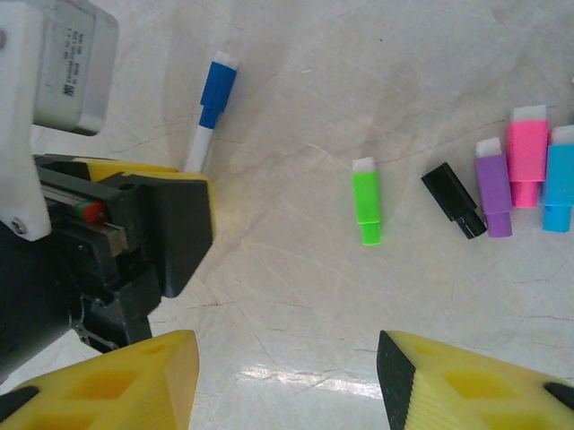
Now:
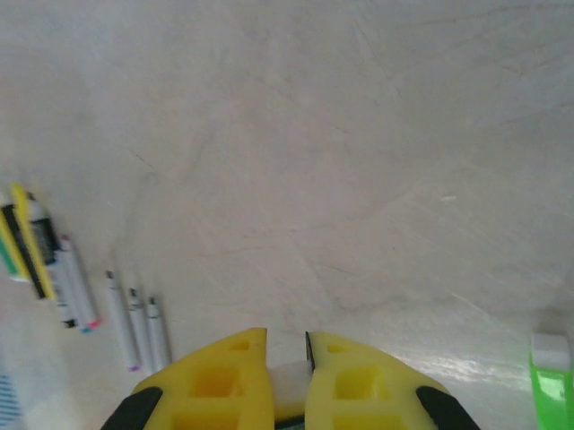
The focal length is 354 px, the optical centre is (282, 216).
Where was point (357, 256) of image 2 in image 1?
[244, 127]
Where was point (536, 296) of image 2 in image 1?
[358, 135]
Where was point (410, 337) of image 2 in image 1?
[280, 187]
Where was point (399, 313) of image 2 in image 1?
[273, 169]
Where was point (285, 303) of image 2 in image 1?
hidden
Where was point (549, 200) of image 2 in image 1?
[363, 65]
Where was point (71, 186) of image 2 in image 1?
out of view
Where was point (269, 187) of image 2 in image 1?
[180, 80]
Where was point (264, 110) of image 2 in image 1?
[181, 17]
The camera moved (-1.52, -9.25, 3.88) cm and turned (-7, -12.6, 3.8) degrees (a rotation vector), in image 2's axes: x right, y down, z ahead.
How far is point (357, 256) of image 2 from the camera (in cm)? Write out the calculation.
Same point in image 1: (244, 127)
Lens distortion: small
With the camera's turn undone = (244, 127) rotated by (7, 12.6, -3.8) degrees = (315, 80)
Disparity in y = 80 - 256 = -176 px
Pixels from centre = 80 - 216 = -136 px
Depth = (focal length * move down - pixels from centre * move ahead) / disparity = (354 * (-9.25) - (-136) * 3.88) / (-176) = (-3274.5 - (-527.68)) / (-176) = -2746.82 / (-176) = 15.6 cm
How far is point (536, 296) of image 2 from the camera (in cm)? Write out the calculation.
Same point in image 1: (358, 135)
Lens distortion: small
With the camera's turn undone = (358, 135) rotated by (7, 12.6, -3.8) degrees = (442, 71)
Disparity in y = 71 - 296 = -225 px
Pixels from centre = 71 - 216 = -145 px
Depth = (focal length * move down - pixels from centre * move ahead) / disparity = (354 * (-9.25) - (-145) * 3.88) / (-225) = (-3274.5 - (-562.6)) / (-225) = -2711.9 / (-225) = 12.1 cm
